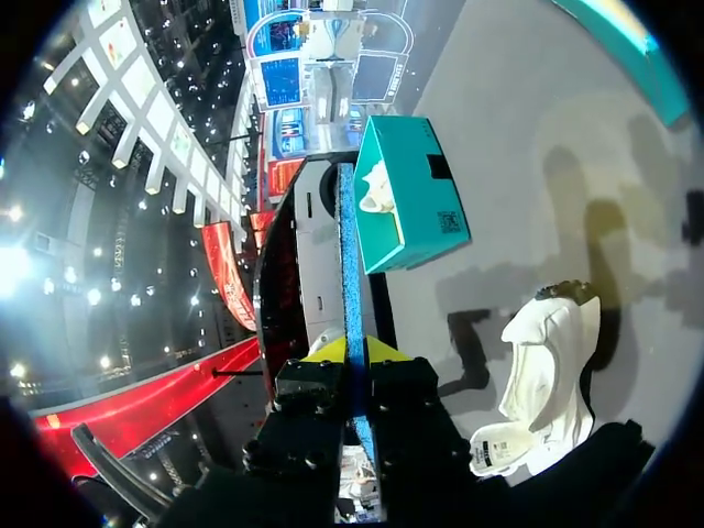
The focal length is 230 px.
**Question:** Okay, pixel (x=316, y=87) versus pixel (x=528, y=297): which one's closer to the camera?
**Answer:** Pixel (x=528, y=297)

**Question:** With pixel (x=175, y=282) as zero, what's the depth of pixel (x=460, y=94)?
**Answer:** -4.286 metres

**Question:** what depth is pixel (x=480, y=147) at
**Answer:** 0.326 metres

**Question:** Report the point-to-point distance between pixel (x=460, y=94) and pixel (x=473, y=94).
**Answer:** 0.040 metres

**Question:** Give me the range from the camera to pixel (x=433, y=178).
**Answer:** 0.417 metres

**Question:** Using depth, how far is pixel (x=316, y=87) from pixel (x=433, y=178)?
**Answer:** 6.442 metres

